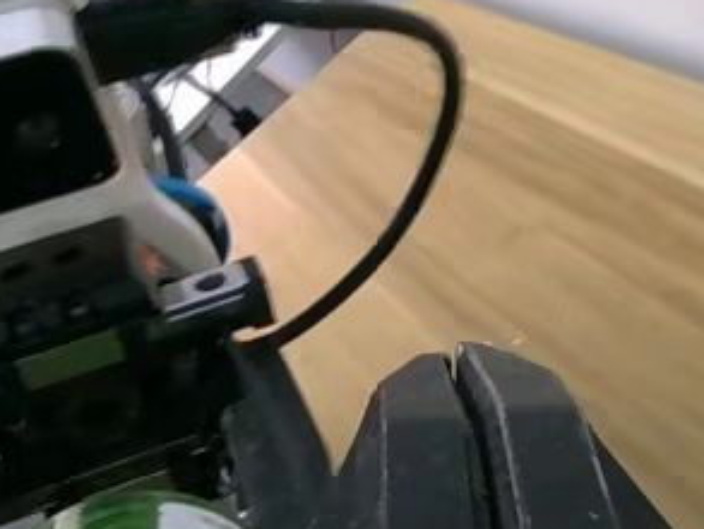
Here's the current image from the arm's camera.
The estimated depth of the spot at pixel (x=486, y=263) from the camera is 0.479 meters.
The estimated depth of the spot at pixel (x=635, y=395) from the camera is 0.374 meters.
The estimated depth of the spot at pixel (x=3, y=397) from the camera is 0.163 meters.
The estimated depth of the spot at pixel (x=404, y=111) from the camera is 0.625 meters.
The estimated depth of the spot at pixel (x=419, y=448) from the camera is 0.075 meters.
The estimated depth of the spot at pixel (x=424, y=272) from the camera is 0.502 meters.
